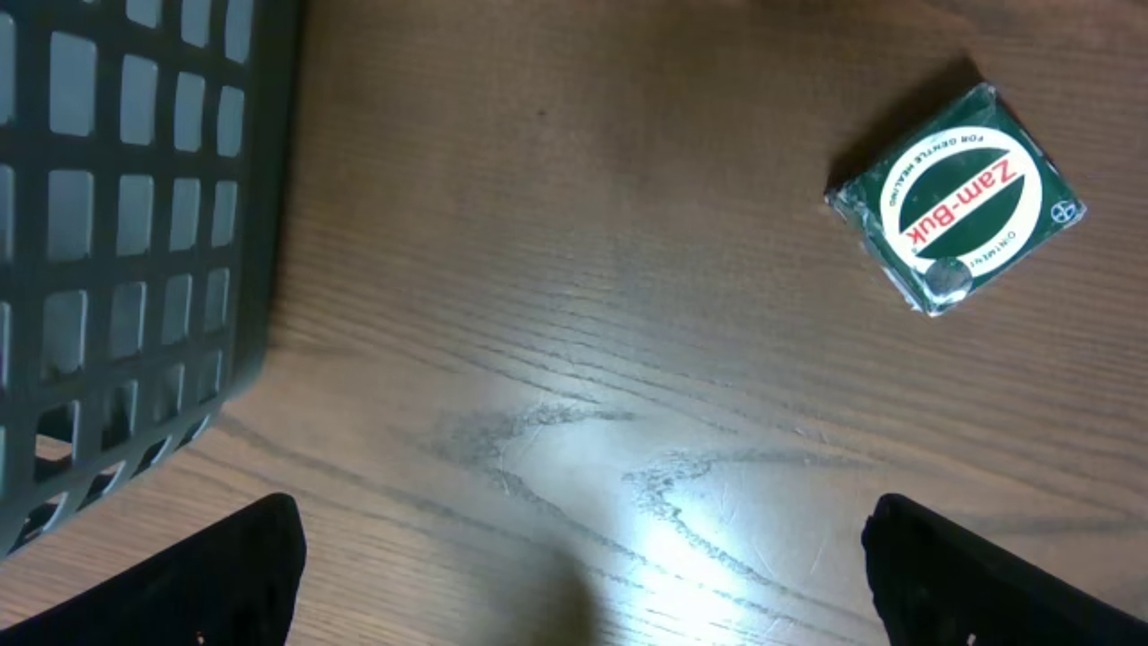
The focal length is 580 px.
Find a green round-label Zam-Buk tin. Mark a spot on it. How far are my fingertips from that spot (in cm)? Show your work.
Where the fingertips would meet: at (572, 530), depth: about 9.5 cm
Green round-label Zam-Buk tin: at (962, 200), depth: about 21.4 cm
Ahead = object depth - fingertip depth = 21.4 - 9.5 = 11.9 cm
Right of the fingertips: about 14.3 cm
Down from the fingertips: about -8.0 cm
Straight-line distance = sqrt(ahead^2 + right^2 + down^2) = sqrt(11.9^2 + 14.3^2 + (-8.0)^2) = 20.3 cm
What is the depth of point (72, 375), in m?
0.18
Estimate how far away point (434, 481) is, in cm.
29.9
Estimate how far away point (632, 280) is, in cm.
26.5
